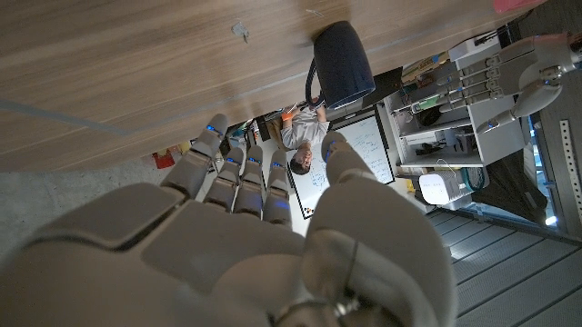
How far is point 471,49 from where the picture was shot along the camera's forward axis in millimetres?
730

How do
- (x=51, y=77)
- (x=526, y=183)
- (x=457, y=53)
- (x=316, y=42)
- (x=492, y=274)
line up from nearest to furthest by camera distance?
(x=51, y=77), (x=316, y=42), (x=457, y=53), (x=492, y=274), (x=526, y=183)

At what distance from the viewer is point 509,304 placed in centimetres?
135.8

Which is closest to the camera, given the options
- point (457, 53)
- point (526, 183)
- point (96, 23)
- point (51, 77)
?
point (96, 23)

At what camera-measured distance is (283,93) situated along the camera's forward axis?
539 mm

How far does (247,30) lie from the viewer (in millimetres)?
247

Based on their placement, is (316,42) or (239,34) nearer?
(239,34)

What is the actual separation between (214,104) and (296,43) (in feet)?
0.710

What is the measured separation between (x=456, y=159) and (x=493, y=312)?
113.5cm

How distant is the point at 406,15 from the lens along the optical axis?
1.198 feet

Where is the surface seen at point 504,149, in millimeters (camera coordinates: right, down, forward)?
(1796, -144, 1669)

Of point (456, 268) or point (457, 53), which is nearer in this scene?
point (457, 53)

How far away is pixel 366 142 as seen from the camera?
2289mm

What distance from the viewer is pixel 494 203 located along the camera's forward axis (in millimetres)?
1997

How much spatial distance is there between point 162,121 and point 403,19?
1.674 feet

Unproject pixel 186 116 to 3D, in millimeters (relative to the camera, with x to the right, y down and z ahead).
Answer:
(-225, -107, 454)

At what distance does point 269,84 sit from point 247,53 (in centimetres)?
15.2

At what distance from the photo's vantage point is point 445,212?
2.603 meters

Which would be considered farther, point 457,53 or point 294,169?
point 294,169

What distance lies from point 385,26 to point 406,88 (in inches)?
93.00

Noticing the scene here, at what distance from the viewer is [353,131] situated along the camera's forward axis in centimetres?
227.4

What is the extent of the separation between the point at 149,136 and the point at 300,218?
224.0 centimetres

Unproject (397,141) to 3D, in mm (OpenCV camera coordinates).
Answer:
(1321, -298, 2402)
